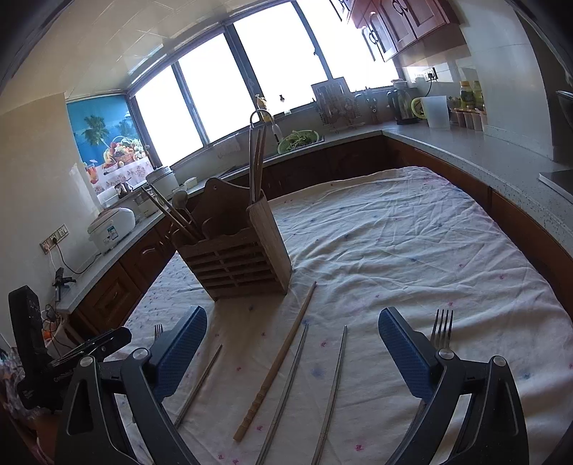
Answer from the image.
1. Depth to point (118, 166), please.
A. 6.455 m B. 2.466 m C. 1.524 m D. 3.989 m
C
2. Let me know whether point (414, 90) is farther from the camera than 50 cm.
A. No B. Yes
B
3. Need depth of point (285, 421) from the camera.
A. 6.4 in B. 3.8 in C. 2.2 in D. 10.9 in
A
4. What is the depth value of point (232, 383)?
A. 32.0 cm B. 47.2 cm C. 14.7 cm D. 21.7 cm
D
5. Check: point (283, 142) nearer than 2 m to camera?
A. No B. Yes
B
